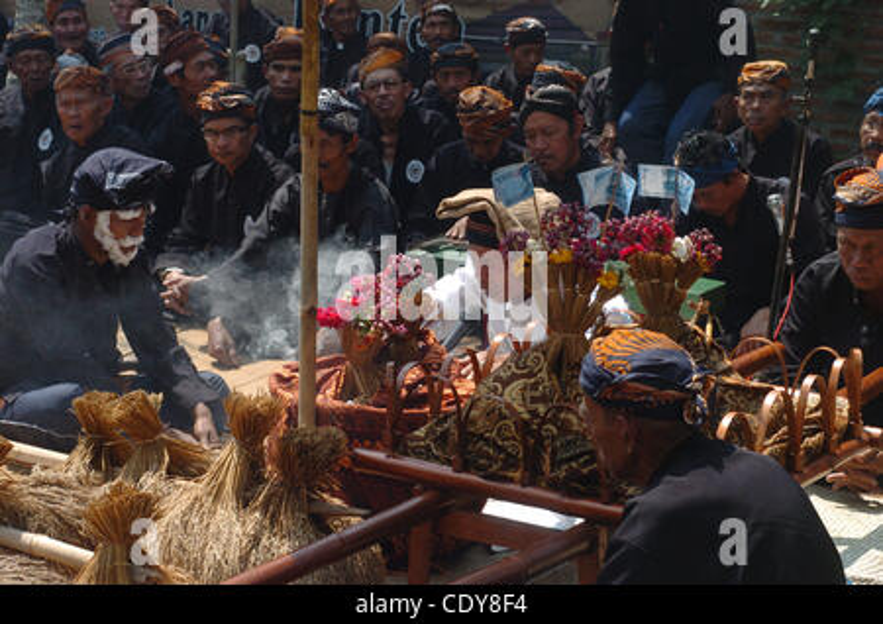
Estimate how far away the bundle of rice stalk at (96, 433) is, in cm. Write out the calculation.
Edges: (103, 392), (92, 485)
Real size ~ 28.3 cm
Size in pixels = sqrt((103 - 92)**2 + (485 - 392)**2) = 94 px
Focal length ~ 1100 px
Distance from the camera = focal length * real size / size in pixels = 1100 * 28.3 / 94 = 331.2 cm
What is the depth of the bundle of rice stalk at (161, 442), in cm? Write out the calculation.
Edges: (125, 452), (211, 453)
Real size ~ 25.4 cm
Size in pixels = sqrt((211 - 125)**2 + (453 - 452)**2) = 86 px
Distance from the camera = focal length * real size / size in pixels = 1100 * 25.4 / 86 = 324.9 cm
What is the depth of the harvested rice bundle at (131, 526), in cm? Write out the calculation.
Edges: (73, 581), (192, 581)
Real size ~ 24.7 cm
Size in pixels = 192 - 73 = 119 px
Distance from the camera = focal length * real size / size in pixels = 1100 * 24.7 / 119 = 228.3 cm
